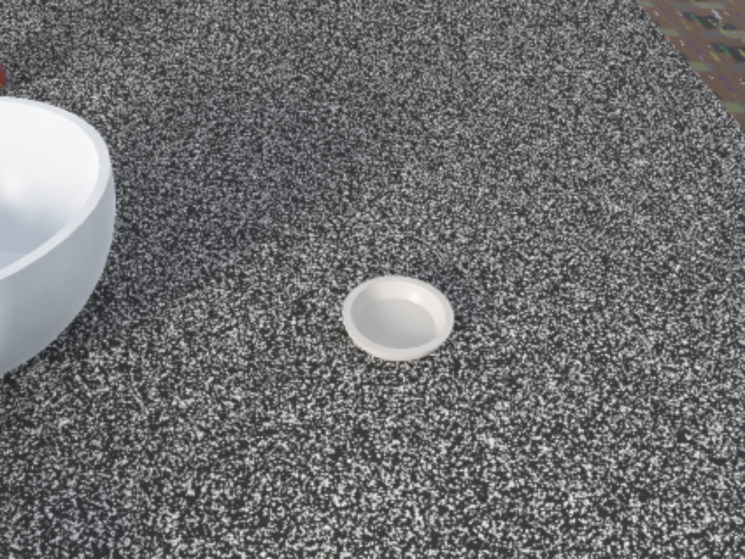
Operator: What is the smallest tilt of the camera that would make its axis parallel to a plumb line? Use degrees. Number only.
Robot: 48
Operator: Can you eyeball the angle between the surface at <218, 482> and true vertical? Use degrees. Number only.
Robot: 90
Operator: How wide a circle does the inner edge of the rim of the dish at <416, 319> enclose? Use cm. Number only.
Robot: 4.4
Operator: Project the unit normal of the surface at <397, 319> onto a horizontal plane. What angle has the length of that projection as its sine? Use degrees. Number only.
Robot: 0
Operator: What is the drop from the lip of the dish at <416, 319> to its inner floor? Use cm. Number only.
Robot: 0.8
